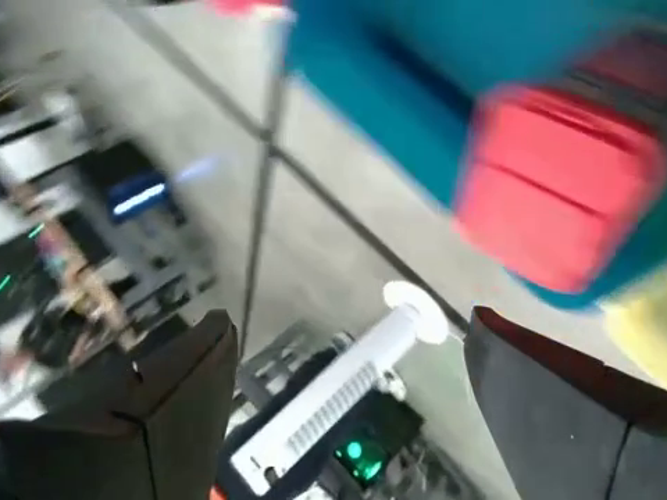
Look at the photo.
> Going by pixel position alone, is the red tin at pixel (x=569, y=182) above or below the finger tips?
above
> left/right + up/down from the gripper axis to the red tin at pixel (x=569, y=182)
2.8in right, 1.1in up
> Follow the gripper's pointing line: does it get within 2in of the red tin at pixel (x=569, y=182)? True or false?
false
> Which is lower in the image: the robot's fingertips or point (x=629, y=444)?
point (x=629, y=444)
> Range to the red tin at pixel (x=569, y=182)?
5.4in
